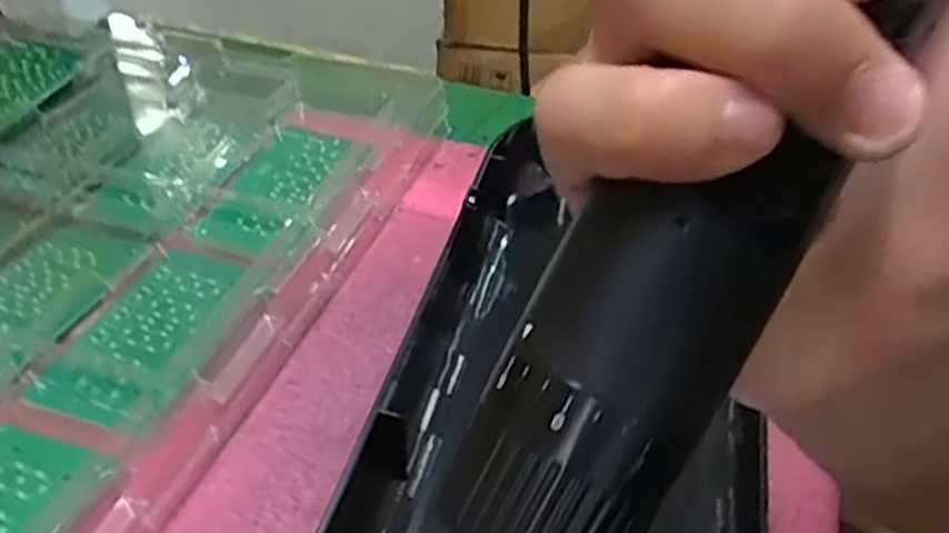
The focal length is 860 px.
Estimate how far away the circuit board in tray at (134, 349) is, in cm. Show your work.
Opposite edges: (76, 416), (234, 262)
True size ≈ 9.8 cm
Size in the image = √((234 - 76)² + (416 - 262)²) = 221 px
Depth = focal length · true size / size in the image = 860 · 9.8 / 221 = 38.1 cm
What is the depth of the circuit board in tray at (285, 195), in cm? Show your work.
Opposite edges: (327, 134), (225, 247)
True size ≈ 8.2 cm
Size in the image = √((327 - 225)² + (247 - 134)²) = 152 px
Depth = focal length · true size / size in the image = 860 · 8.2 / 152 = 46.4 cm
